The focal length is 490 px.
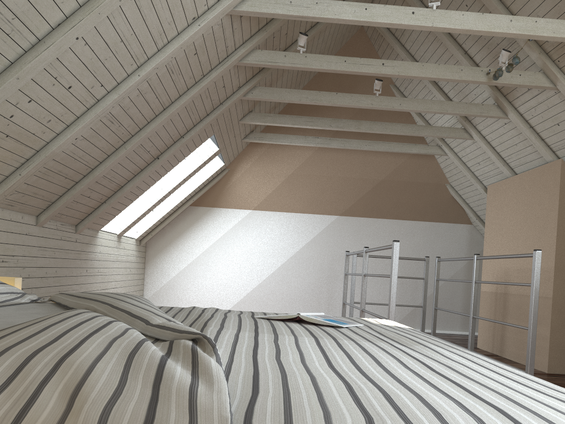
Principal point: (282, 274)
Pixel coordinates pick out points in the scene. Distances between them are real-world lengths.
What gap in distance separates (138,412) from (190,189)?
15.6ft

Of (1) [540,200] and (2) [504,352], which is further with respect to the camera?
(2) [504,352]

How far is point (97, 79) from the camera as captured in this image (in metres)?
2.13

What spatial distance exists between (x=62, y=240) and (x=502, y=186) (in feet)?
11.9

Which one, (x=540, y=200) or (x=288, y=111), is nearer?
(x=540, y=200)

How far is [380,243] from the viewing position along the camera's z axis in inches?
223

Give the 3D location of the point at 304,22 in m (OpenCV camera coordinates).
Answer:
(0.15, -1.73, 3.33)

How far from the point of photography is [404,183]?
17.7ft

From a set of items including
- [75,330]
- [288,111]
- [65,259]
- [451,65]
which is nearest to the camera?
[75,330]

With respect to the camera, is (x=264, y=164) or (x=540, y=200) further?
(x=264, y=164)

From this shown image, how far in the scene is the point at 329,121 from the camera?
4199mm

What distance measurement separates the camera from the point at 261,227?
5.61 metres

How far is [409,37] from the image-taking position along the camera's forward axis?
3994mm

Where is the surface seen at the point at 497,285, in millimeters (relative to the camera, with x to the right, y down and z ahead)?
(1904, 89, 4299)

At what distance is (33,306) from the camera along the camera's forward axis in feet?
5.47

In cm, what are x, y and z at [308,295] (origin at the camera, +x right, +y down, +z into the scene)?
(30, 23, 564)

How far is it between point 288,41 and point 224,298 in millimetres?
2988

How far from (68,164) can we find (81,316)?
75.1 inches

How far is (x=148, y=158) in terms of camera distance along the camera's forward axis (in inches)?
133

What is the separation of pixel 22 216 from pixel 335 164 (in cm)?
338

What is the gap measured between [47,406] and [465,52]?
3861 mm

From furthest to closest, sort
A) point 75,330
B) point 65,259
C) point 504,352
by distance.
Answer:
point 504,352 → point 65,259 → point 75,330

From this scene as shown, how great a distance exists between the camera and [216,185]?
541 cm
